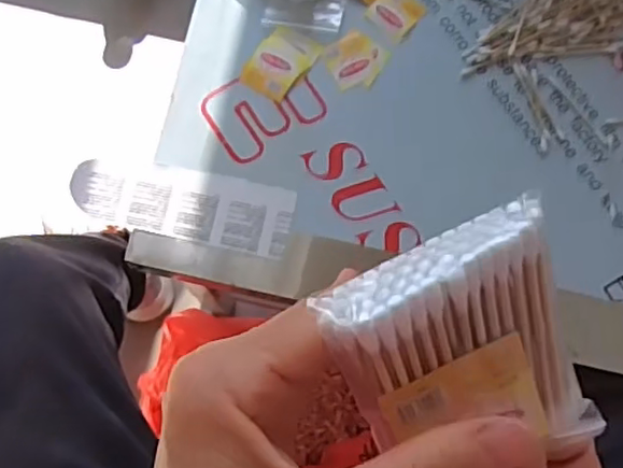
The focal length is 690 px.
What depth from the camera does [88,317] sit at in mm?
584

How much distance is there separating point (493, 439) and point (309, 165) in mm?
435

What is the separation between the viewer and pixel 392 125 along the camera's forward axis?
0.59 metres

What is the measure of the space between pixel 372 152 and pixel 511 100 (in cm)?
12.5

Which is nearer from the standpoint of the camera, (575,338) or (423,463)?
(423,463)

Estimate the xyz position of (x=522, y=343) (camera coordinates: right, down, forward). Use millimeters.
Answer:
(53, 28, 176)

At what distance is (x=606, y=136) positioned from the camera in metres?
0.59

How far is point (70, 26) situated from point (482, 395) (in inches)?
43.34

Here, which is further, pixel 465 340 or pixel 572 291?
pixel 572 291

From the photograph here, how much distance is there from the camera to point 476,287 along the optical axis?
0.16 meters

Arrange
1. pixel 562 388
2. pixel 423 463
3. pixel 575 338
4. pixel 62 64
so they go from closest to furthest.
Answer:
pixel 423 463, pixel 562 388, pixel 575 338, pixel 62 64

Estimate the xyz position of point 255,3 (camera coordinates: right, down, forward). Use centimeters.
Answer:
(-4.9, -19.8, 60.6)

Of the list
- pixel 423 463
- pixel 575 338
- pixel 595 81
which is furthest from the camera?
pixel 595 81

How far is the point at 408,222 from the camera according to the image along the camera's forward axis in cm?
57.2

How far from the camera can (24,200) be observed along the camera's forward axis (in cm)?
106.1

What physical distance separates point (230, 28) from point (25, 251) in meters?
0.26

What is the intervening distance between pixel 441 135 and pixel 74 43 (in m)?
0.74

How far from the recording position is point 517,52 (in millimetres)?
601

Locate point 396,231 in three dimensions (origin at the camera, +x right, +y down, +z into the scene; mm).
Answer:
(69, -1, 566)

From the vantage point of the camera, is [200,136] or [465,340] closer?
[465,340]

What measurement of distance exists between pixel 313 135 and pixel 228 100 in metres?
0.08

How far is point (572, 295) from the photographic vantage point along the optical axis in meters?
0.55

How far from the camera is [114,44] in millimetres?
1103
